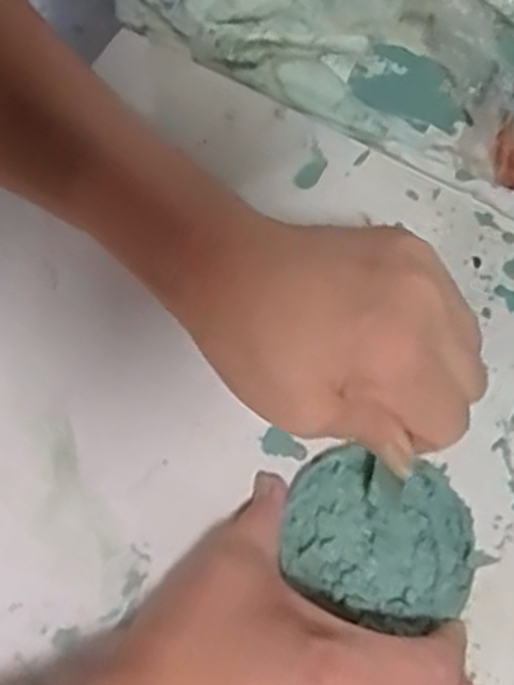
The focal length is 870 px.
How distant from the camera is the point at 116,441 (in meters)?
0.411

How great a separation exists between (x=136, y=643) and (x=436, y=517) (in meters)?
0.143

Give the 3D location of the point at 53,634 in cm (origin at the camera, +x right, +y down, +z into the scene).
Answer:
(-8.5, 12.1, 38.1)

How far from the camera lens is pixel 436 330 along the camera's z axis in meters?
0.287

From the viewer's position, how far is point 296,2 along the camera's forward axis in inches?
19.42

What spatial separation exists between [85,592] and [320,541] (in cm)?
10.3

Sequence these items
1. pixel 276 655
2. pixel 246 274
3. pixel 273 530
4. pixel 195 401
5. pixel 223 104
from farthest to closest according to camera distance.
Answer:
pixel 223 104 → pixel 195 401 → pixel 273 530 → pixel 276 655 → pixel 246 274

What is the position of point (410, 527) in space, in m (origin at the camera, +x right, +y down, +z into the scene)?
(0.067, 0.080, 0.397)

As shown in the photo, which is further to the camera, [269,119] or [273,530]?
[269,119]

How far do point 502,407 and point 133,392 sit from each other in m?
0.179

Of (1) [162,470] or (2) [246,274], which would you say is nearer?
(2) [246,274]

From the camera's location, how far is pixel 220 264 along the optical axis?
297 mm

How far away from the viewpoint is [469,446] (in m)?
0.429

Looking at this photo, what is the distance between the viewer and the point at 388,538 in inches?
15.59

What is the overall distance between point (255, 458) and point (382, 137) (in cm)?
19.3

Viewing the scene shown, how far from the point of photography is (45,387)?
41.6 centimetres

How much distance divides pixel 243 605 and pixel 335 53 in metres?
0.292

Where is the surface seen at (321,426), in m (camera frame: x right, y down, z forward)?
(0.022, 0.028, 0.308)

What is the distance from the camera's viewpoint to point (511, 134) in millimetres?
476

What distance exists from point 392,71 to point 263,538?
30.0 centimetres

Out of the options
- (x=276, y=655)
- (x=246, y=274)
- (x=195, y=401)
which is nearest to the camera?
(x=246, y=274)

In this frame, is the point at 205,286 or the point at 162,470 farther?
the point at 162,470

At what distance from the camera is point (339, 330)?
28.5cm
